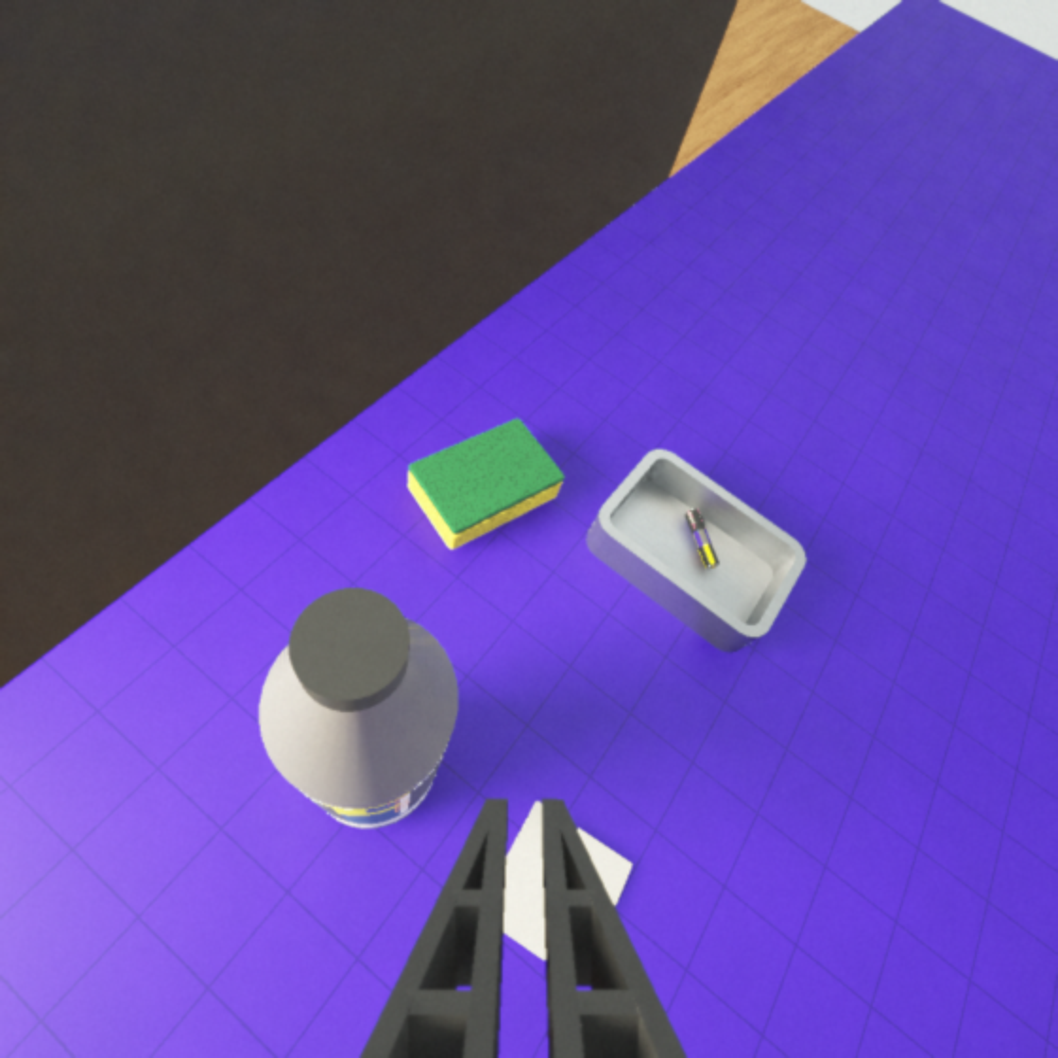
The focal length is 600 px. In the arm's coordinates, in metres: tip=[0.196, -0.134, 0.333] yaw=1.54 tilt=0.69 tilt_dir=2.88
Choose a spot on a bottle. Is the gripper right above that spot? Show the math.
Bottle: at (352, 675)
Going straight down, the gripper lands at: (440, 850)
Offset right in the picture ~ -0.036 m
Offset up in the picture ~ 0.035 m
Picture right, in the arm's axes = (cos(yaw), sin(yaw)) = (cos(1.54), sin(1.54)) = (0.031, 1.000)
Picture up, in the arm's axes = (-sin(yaw), cos(yaw)) = (-1.000, 0.031)
Move = offset right * picture right + offset up * picture up = -0.036 * (0.031, 1.000) + 0.035 * (-1.000, 0.031) = (-0.036, -0.035) m
Goal = tip + move = (0.196, -0.134) + (-0.036, -0.035) = (0.160, -0.169) m
Length of the move = sqrt((-0.036)**2 + (-0.035)**2) = 0.050 m
Lined up (within 0.02 m)? 0.050 >= 0.02, so no
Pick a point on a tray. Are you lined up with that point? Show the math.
Tray: at (667, 533)
Going straight down, the gripper lands at: (440, 850)
Offset right in the picture ~ 0.149 m
Offset up in the picture ~ 0.203 m
Picture right, in the arm's axes = (cos(yaw), sin(yaw)) = (cos(1.54), sin(1.54)) = (0.031, 1.000)
Picture up, in the arm's axes = (-sin(yaw), cos(yaw)) = (-1.000, 0.031)
Move = offset right * picture right + offset up * picture up = 0.149 * (0.031, 1.000) + 0.203 * (-1.000, 0.031) = (-0.198, 0.155) m
Goal = tip + move = (0.196, -0.134) + (-0.198, 0.155) = (-0.002, 0.021) m
Length of the move = sqrt((-0.198)**2 + 0.155**2) = 0.251 m
Lined up (within 0.02 m)? 0.251 >= 0.02, so no
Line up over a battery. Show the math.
Battery: at (701, 539)
Going straight down, the gripper lands at: (440, 850)
Offset right in the picture ~ 0.169 m
Offset up in the picture ~ 0.195 m
Picture right, in the arm's axes = (cos(yaw), sin(yaw)) = (cos(1.54), sin(1.54)) = (0.031, 1.000)
Picture up, in the arm's axes = (-sin(yaw), cos(yaw)) = (-1.000, 0.031)
Move = offset right * picture right + offset up * picture up = 0.169 * (0.031, 1.000) + 0.195 * (-1.000, 0.031) = (-0.190, 0.175) m
Goal = tip + move = (0.196, -0.134) + (-0.190, 0.175) = (0.006, 0.041) m
Length of the move = sqrt((-0.190)**2 + 0.175**2) = 0.258 m
Lined up before the move (within 0.02 m)? 0.258 >= 0.02, so no
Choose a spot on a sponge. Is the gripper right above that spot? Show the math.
Sponge: at (484, 482)
Going straight down, the gripper lands at: (440, 850)
Offset right in the picture ~ 0.012 m
Offset up in the picture ~ 0.214 m
Picture right, in the arm's axes = (cos(yaw), sin(yaw)) = (cos(1.54), sin(1.54)) = (0.031, 1.000)
Picture up, in the arm's axes = (-sin(yaw), cos(yaw)) = (-1.000, 0.031)
Move = offset right * picture right + offset up * picture up = 0.012 * (0.031, 1.000) + 0.214 * (-1.000, 0.031) = (-0.214, 0.019) m
Goal = tip + move = (0.196, -0.134) + (-0.214, 0.019) = (-0.018, -0.115) m
Length of the move = sqrt((-0.214)**2 + 0.019**2) = 0.215 m
Lined up (within 0.02 m)? 0.215 >= 0.02, so no
